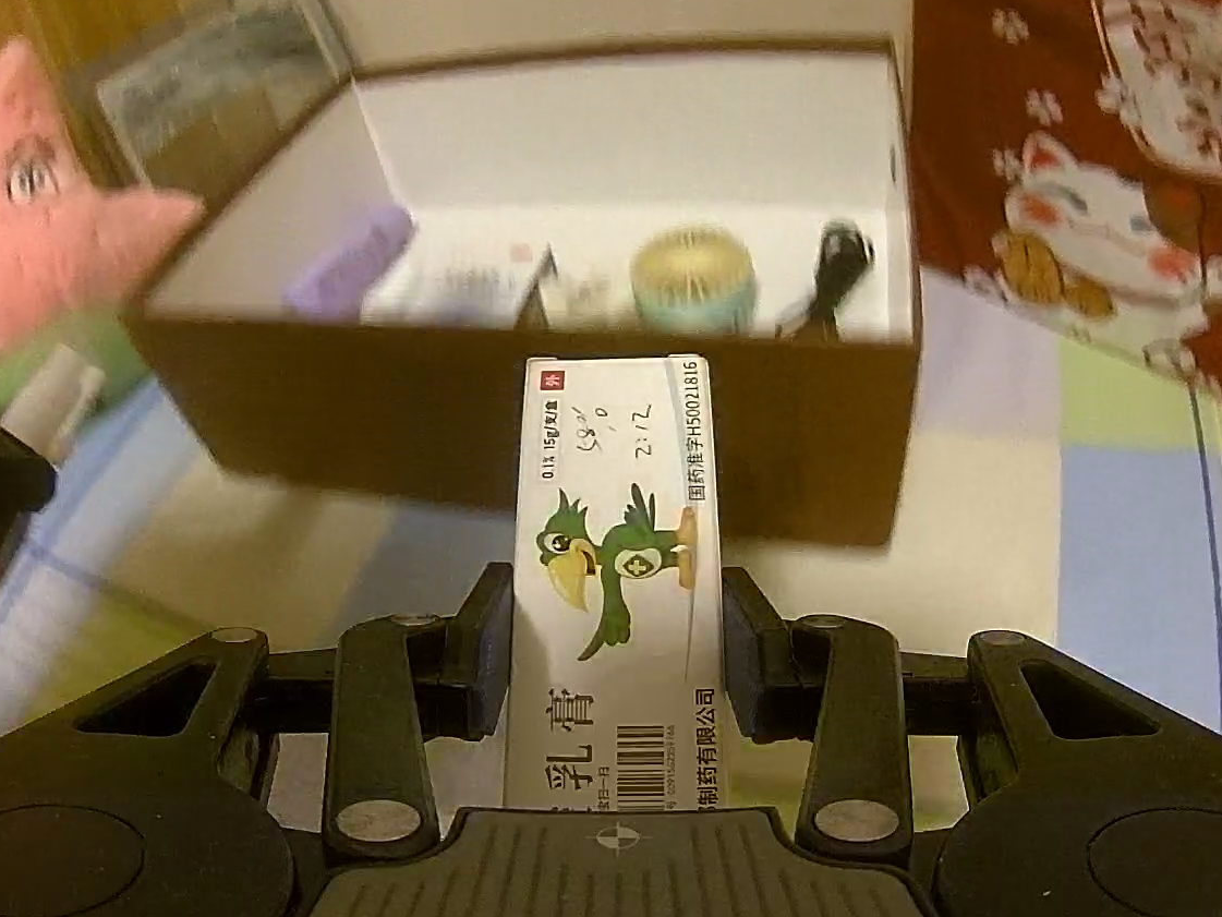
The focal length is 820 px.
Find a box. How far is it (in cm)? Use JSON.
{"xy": [532, 433], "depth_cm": 14.9}
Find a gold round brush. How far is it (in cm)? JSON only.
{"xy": [692, 280], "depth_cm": 40.7}
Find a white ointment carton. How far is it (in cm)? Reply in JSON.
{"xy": [619, 564], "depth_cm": 13.6}
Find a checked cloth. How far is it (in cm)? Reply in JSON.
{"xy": [1197, 509], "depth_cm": 29.8}
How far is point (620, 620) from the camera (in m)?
0.131
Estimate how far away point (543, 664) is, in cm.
12.8
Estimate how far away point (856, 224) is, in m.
0.472
